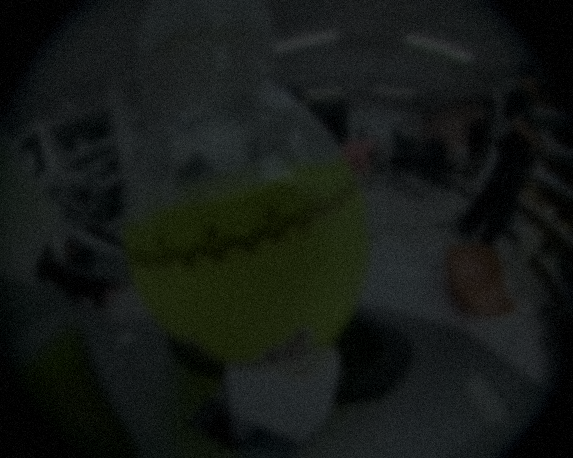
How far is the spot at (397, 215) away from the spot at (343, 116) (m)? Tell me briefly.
I get 5.65 m.
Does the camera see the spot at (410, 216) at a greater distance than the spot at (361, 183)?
no
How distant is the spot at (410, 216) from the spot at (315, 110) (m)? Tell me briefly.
Straight line: 5.91 m.
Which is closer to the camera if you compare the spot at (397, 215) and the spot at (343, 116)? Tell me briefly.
It looks like the spot at (397, 215) is nearer.
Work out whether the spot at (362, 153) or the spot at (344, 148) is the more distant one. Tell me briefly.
the spot at (344, 148)
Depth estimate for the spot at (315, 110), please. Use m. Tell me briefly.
Depth: 4.46 m.
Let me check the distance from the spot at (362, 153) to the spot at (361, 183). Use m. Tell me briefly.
Roughly 0.73 m in a straight line.
